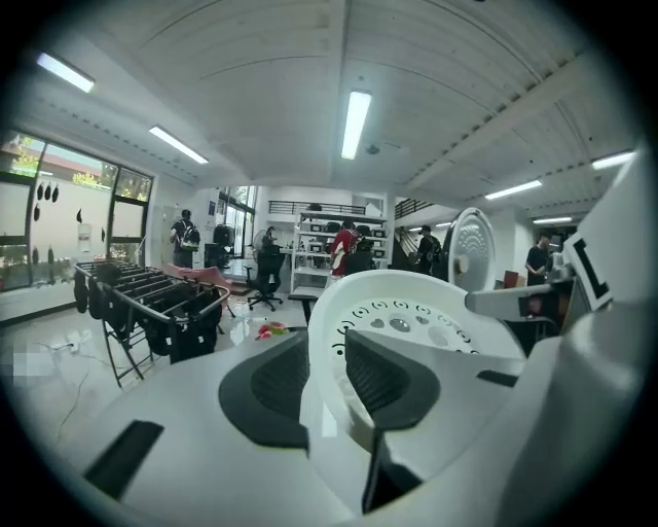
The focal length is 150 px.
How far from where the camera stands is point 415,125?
1.527 meters

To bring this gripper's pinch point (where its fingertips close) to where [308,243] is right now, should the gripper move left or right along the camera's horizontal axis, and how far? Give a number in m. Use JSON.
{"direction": "left", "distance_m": 0.377}

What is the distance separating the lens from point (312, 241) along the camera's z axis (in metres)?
3.260

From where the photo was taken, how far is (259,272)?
7.965 feet

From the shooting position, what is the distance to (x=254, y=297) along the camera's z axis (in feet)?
9.017

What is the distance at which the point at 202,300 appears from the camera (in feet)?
2.192

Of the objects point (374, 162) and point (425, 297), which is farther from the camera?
point (374, 162)

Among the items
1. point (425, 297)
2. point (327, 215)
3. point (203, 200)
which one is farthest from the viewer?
point (203, 200)

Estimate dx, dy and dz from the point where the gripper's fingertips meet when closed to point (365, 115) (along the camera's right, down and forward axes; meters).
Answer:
(0.388, -1.499, 1.111)

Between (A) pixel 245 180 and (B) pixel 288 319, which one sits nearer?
(B) pixel 288 319

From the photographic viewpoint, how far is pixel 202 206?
3548 millimetres

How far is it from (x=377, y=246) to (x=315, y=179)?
2.106 m

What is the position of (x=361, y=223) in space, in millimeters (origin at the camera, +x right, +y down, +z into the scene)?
(771, -756, 3335)

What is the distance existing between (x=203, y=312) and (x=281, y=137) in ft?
8.568

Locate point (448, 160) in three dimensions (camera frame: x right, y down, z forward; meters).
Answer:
(2.040, -1.637, 1.929)

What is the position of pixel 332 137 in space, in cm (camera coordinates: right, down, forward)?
(8.8, -174.5, 191.1)

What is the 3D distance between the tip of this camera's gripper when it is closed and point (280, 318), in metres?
2.459

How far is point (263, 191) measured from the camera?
5049 mm

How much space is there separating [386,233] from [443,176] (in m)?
1.799

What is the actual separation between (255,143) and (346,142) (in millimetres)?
1599

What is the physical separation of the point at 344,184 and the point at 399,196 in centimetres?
140.6

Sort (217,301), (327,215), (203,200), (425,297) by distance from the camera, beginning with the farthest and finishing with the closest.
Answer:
(203,200), (327,215), (217,301), (425,297)

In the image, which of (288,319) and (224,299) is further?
(288,319)

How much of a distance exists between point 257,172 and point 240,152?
0.839m

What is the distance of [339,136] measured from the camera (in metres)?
1.955

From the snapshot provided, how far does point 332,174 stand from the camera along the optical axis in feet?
10.249

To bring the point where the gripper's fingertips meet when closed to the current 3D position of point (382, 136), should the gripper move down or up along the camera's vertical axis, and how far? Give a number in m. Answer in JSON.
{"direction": "up", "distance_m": 1.887}
